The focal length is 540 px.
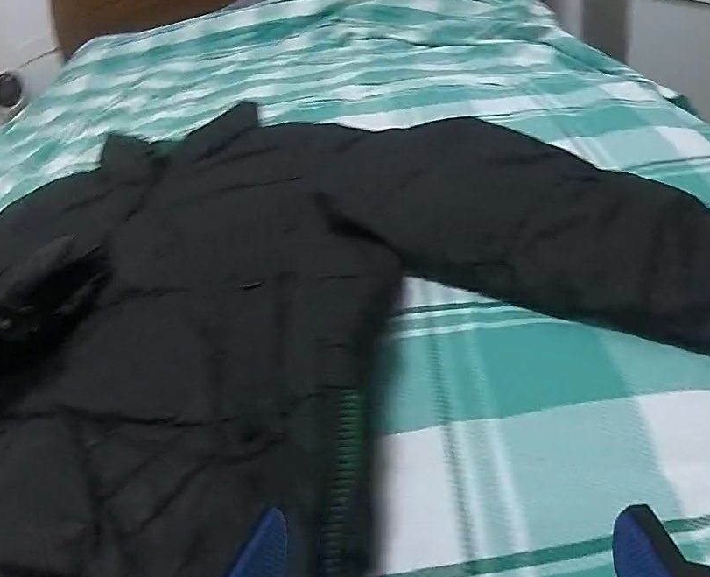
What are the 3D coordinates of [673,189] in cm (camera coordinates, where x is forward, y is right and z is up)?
(34.6, 23.2, 8.1)

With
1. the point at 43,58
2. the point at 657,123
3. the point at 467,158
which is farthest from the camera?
the point at 43,58

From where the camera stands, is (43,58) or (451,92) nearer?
(451,92)

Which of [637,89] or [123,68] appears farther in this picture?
[123,68]

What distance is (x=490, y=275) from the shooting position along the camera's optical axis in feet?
1.069

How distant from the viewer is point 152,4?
1679 mm

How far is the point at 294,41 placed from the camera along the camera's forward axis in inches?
53.24

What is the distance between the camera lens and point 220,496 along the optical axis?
7.73 inches

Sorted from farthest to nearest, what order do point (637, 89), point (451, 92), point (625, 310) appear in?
point (451, 92)
point (637, 89)
point (625, 310)

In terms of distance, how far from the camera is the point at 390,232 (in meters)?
0.351

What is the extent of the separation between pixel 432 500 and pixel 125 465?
0.136 m

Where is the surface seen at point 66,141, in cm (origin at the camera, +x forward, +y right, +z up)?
(94.5, -58.8, 30.7)

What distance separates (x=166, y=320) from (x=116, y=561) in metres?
0.138

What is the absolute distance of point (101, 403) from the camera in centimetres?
24.4

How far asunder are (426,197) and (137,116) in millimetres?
878

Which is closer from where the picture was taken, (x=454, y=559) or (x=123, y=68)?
(x=454, y=559)

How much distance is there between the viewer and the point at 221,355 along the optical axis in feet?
0.852

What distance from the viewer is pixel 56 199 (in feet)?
1.878

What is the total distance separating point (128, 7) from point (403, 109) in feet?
5.228

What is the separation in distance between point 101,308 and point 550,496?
28.5cm

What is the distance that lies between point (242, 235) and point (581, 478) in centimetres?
26.8

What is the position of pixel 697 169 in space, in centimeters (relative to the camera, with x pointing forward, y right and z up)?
(42.1, 31.1, 12.3)

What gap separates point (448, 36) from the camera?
1090 millimetres
